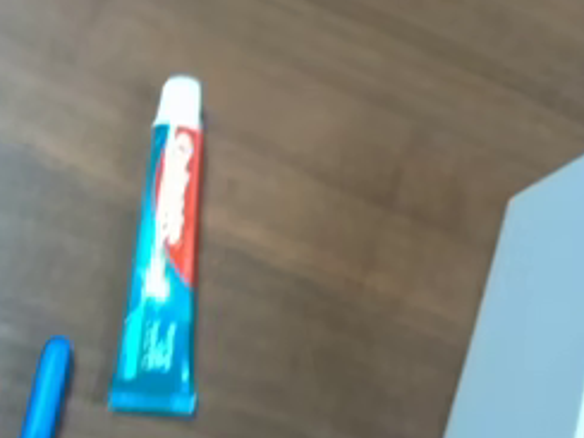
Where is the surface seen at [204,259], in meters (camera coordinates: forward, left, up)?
(0.345, 0.039, -0.018)

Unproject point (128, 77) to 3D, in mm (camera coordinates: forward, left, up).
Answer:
(362, 75, 64)

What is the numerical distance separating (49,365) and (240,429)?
0.083 m

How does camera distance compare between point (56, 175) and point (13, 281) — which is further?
point (56, 175)

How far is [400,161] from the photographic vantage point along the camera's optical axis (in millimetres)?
395

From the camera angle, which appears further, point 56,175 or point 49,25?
point 49,25

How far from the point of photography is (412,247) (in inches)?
14.98

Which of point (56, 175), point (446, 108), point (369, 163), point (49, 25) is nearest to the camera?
point (56, 175)

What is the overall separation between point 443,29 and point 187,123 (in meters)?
0.168

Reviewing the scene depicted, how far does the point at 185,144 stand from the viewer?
0.339m

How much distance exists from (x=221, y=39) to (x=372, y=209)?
110 mm

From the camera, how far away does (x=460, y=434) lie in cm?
33.7

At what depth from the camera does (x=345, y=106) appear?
395 millimetres

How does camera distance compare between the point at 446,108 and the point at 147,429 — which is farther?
the point at 446,108

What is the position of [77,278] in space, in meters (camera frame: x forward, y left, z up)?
(0.325, 0.089, -0.025)

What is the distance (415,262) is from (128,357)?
147mm

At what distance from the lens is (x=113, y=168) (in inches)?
13.60

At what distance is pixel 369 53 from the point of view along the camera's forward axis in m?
0.410

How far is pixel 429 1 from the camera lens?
0.435 metres

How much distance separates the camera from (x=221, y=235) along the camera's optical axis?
0.351m

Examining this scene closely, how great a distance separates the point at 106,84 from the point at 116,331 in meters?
0.113

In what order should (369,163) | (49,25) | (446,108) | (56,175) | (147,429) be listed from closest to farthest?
(147,429), (56,175), (49,25), (369,163), (446,108)

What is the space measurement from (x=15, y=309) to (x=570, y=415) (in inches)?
8.50
